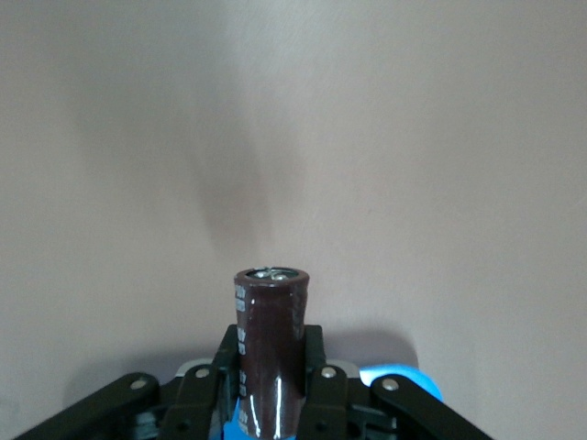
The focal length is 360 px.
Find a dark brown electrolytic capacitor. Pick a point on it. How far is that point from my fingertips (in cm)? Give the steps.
Where the fingertips would meet: at (274, 358), depth ≈ 16.4 cm
Dark brown electrolytic capacitor: at (271, 293), depth ≈ 12.7 cm
Ahead = object depth − fingertip depth = 12.7 − 16.4 = -3.7 cm
Right of the fingertips ≈ 0.2 cm
Down from the fingertips ≈ -3.7 cm
Straight-line distance = √(ahead² + right² + down²) = √((-3.7)² + 0.2² + (-3.7)²) = 5.2 cm
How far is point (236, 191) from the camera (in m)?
0.243
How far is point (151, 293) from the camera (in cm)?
25.0
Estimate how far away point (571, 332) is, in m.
0.274
